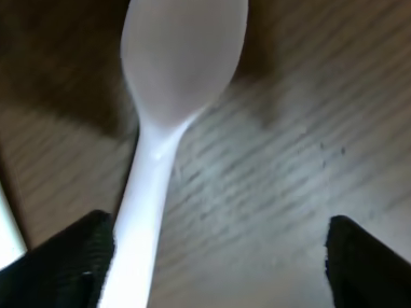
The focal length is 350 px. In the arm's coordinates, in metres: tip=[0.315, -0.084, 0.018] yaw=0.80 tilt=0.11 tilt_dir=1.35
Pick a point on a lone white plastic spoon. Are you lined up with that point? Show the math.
Lone white plastic spoon: pixel (184, 17)
Where the gripper would land: (210, 177)
Offset right in the image ≈ -0.008 m
Offset up in the image ≈ 0.055 m
Image right, in the arm's axes = (cos(yaw), sin(yaw)) = (cos(0.80), sin(0.80)) = (0.697, 0.717)
Image up, in the arm's axes = (-sin(yaw), cos(yaw)) = (-0.717, 0.697)
Move = offset right × image right + offset up × image up = -0.008 × (0.697, 0.717) + 0.055 × (-0.717, 0.697) = (-0.045, 0.033) m
Goal = tip + move = (0.315, -0.084) + (-0.045, 0.033) = (0.270, -0.051) m
Length of the move = √((-0.045)² + 0.033²) = 0.056 m
Lined up (within 0.02 m)? 0.056 ≥ 0.02, so no
